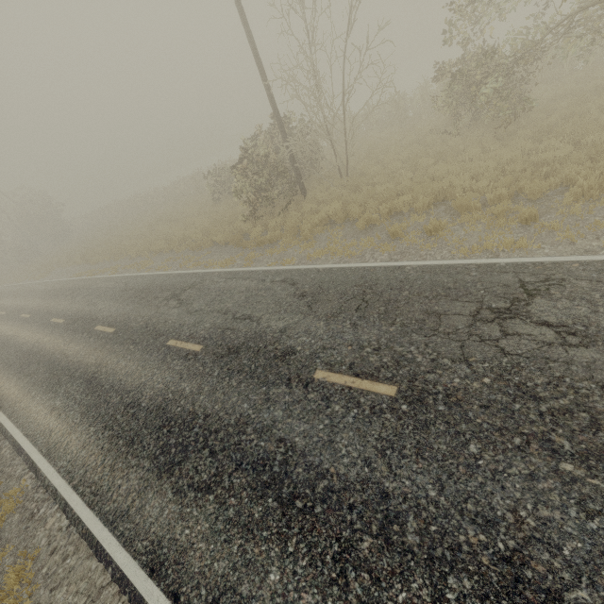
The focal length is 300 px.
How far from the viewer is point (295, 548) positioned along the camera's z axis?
143 inches

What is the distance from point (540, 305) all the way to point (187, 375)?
7.08 metres

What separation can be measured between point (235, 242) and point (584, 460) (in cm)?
1219

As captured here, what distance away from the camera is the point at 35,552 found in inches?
203

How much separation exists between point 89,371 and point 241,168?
32.4 feet

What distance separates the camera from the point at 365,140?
18594mm

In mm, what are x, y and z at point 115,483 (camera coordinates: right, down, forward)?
(-3380, 3294, 5477)

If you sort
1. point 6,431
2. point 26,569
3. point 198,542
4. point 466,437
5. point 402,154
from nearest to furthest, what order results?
point 466,437 < point 198,542 < point 26,569 < point 6,431 < point 402,154

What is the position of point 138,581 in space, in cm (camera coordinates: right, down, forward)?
(-222, 379, 409)

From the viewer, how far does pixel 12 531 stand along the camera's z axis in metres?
5.77

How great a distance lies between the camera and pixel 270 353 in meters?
6.49

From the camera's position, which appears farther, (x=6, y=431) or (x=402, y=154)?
(x=402, y=154)

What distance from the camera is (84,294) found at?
51.2 feet

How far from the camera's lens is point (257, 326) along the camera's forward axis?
749cm

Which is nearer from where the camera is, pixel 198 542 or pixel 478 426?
pixel 478 426

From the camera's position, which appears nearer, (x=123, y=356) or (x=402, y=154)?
(x=123, y=356)

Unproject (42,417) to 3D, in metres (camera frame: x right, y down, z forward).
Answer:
(-6.96, 3.11, 8.12)

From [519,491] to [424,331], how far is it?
263 centimetres

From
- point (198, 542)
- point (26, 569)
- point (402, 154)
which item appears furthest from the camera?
point (402, 154)

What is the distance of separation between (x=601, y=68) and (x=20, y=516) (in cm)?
2366

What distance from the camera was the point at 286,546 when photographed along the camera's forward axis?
3.70 m
